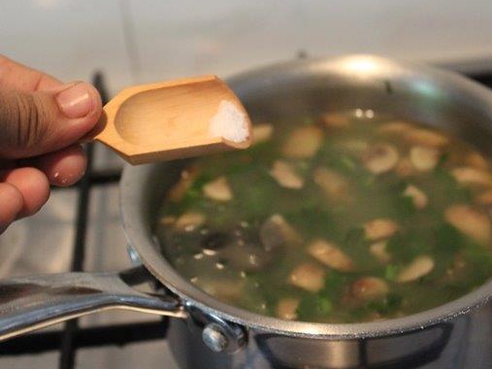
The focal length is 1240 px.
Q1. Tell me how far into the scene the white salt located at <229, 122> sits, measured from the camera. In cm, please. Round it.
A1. around 45 centimetres

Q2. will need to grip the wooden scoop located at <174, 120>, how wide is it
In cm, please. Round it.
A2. around 3 centimetres

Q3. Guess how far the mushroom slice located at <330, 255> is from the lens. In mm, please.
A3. around 486 millimetres

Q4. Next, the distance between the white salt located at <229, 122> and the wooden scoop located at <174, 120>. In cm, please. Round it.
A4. around 2 centimetres

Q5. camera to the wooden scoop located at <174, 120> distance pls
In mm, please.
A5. around 448 millimetres

